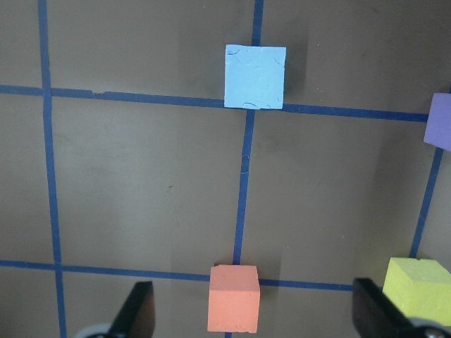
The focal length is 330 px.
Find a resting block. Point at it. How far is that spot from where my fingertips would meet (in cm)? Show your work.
Where the fingertips would meet: at (251, 286), depth ≈ 16.0 cm
Resting block: at (234, 299), depth ≈ 39.2 cm
Forward = object depth - fingertip depth = 39.2 - 16.0 = 23.2 cm
Right of the fingertips ≈ -0.3 cm
Down from the fingertips ≈ 9.9 cm
Total distance = √(forward² + right² + down²) = √(23.2² + (-0.3)² + 9.9²) = 25.2 cm
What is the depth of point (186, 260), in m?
0.45
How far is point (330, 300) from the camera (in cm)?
46.2
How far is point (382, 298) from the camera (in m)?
0.12
